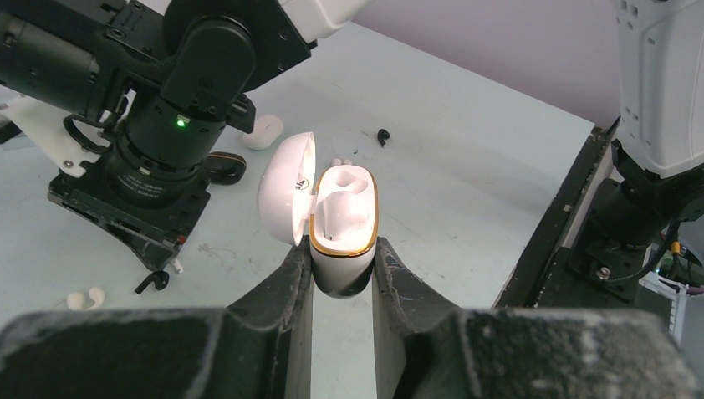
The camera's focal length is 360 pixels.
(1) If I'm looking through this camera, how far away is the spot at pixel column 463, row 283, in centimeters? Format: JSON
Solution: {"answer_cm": 37.9}
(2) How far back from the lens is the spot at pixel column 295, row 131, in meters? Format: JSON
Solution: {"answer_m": 0.526}
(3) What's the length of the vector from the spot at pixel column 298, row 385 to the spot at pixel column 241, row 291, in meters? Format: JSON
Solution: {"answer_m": 0.289}
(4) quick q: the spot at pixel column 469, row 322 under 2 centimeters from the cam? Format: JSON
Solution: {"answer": false}
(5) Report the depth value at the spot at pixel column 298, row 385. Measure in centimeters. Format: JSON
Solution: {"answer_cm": 8.1}
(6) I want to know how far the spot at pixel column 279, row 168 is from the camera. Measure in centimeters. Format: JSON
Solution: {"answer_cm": 11.4}
